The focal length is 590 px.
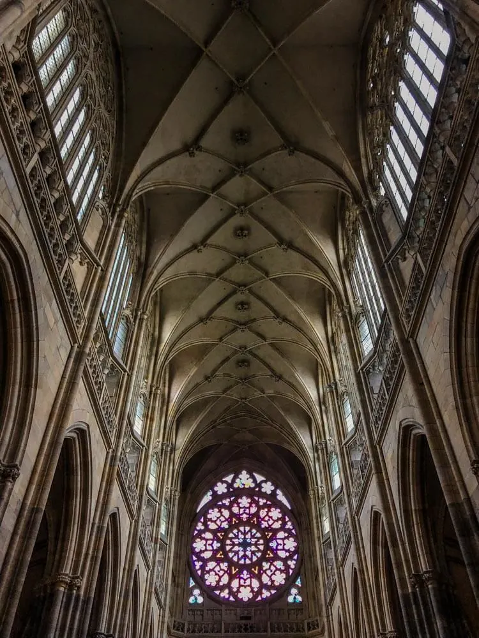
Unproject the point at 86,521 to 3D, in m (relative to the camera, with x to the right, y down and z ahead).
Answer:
(-3.33, 4.41, 12.73)

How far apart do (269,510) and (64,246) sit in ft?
65.5

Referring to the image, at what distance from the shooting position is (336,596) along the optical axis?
2009cm

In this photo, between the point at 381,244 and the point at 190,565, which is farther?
the point at 190,565

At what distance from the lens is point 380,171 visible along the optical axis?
15758 millimetres

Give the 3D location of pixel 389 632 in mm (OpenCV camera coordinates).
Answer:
(3510, 7325, 13656)

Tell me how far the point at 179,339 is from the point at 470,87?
1572 centimetres

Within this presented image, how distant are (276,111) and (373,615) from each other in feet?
47.4

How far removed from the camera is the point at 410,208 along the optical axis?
1258cm

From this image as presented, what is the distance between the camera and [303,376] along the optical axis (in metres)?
25.2

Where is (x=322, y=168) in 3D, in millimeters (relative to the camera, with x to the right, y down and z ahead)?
(2579, -4710, 18250)

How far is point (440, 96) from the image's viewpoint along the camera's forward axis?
11.0 meters

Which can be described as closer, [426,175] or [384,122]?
[426,175]

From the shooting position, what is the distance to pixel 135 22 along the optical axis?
1644 centimetres

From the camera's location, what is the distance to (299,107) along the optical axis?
58.6 ft

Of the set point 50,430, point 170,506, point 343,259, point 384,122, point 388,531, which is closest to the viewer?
point 50,430

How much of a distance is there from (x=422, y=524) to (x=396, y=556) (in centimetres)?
87

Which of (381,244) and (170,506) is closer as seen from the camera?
(381,244)

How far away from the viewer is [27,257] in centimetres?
976

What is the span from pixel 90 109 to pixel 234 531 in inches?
775

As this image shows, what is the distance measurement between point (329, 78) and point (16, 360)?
41.2 ft

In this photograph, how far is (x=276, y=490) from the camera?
28.9 metres

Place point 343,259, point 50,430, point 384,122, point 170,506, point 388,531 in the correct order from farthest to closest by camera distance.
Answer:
point 170,506 > point 343,259 > point 384,122 > point 388,531 > point 50,430
